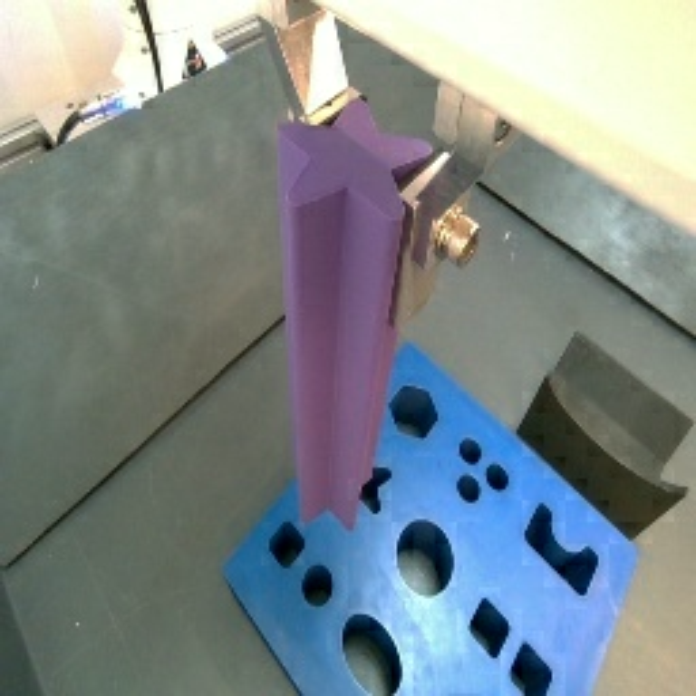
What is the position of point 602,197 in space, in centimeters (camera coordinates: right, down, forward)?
(37.6, -16.6, 60.5)

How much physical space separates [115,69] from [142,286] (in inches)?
12.87

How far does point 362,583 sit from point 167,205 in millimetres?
313

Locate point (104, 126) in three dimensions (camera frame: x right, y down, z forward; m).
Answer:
(-0.210, -0.151, 0.377)

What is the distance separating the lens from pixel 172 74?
1.735 feet

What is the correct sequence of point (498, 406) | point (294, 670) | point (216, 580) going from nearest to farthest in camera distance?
1. point (294, 670)
2. point (216, 580)
3. point (498, 406)

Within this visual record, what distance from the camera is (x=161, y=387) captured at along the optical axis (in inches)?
16.22

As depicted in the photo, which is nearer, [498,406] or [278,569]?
[278,569]

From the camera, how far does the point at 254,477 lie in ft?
1.301

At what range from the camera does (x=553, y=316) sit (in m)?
0.502

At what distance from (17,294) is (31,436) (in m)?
0.089

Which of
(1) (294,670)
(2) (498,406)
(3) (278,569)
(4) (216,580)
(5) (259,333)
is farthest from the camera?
(5) (259,333)

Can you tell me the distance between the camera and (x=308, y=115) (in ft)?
0.450

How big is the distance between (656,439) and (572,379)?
85mm

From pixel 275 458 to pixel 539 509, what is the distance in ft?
0.763

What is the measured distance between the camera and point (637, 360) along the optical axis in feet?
1.556

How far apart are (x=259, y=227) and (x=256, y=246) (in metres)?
0.016

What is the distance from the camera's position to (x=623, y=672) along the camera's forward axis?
32.7cm

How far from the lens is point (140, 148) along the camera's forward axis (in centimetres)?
39.4

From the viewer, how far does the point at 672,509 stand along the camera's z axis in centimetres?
39.0

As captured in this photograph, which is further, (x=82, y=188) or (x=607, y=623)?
(x=82, y=188)

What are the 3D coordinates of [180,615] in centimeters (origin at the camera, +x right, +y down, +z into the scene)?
(-12.7, 15.9, 33.8)

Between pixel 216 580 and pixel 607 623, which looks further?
pixel 216 580
